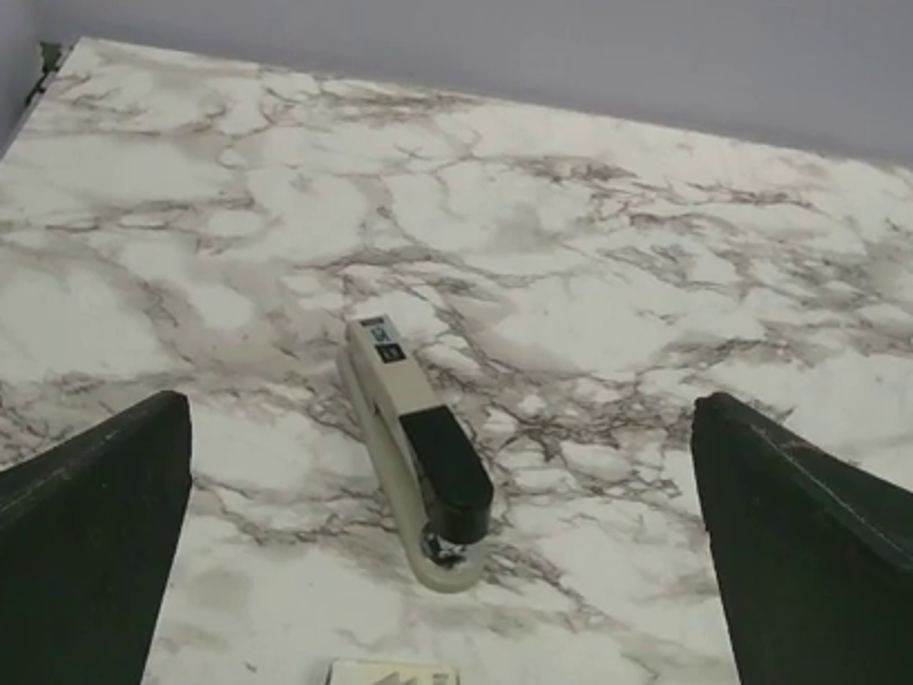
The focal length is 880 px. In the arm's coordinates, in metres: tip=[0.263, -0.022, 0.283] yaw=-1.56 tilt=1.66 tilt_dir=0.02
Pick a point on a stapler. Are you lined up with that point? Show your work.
Stapler: at (418, 451)
Where the gripper would land if lowered straight down: below the image
Offset right in the image ~ 0.017 m
Offset up in the image ~ 0.144 m
Image right, in the arm's axes = (cos(yaw), sin(yaw)) = (cos(-1.56), sin(-1.56)) = (0.011, -1.000)
Image up, in the arm's axes = (-sin(yaw), cos(yaw)) = (1.000, 0.011)
Move = offset right * image right + offset up * image up = 0.017 * (0.011, -1.000) + 0.144 * (1.000, 0.011) = (0.144, -0.015) m
Target = tip + move = (0.263, -0.022) + (0.144, -0.015) = (0.407, -0.037) m
Distance to move = sqrt(0.144**2 + (-0.015)**2) = 0.145 m
Lined up (within 0.02 m)? 0.145 >= 0.02, so no
